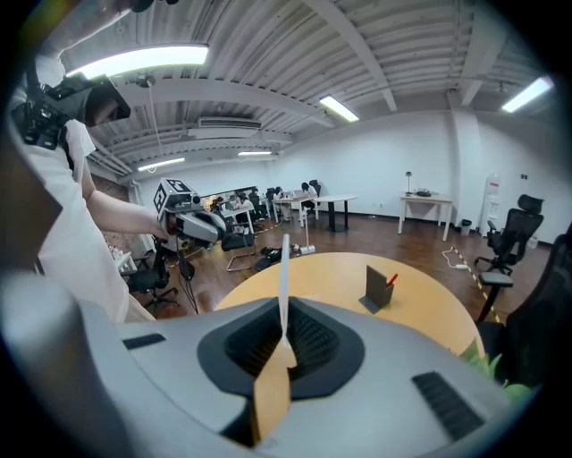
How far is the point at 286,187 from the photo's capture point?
18.644 ft

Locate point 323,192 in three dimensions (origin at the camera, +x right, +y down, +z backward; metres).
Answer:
(1.317, -1.191, -4.432)

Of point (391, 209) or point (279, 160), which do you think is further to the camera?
point (279, 160)

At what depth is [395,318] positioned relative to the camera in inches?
12.61

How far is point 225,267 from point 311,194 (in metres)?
3.023

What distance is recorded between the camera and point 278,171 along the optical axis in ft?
18.779

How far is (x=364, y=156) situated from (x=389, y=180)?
896 mm

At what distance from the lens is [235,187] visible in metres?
5.473

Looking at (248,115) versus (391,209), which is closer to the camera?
(248,115)

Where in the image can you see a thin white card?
[284,269]

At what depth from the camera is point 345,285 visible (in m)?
0.532

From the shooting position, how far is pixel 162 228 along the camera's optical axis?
23.8cm

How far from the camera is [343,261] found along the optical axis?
704 mm

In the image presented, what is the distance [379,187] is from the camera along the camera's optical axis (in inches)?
119.46

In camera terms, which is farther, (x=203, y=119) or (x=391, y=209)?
(x=391, y=209)

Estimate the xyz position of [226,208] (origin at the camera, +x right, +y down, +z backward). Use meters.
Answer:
(-1.756, -0.566, -3.871)

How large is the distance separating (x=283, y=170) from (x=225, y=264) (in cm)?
449.4

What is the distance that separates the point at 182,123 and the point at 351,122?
13.493 feet
